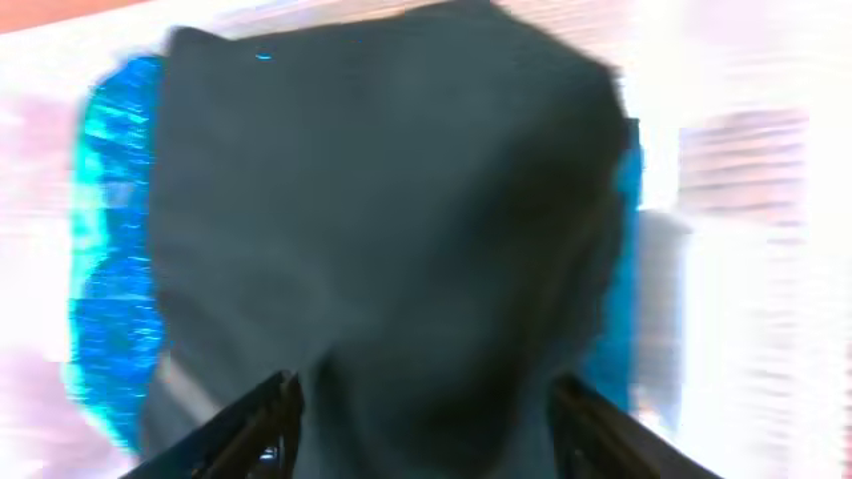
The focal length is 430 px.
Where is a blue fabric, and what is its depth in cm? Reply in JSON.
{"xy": [116, 326], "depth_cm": 21.4}
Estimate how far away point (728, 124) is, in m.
0.22
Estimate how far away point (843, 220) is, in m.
0.21
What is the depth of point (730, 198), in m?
0.22
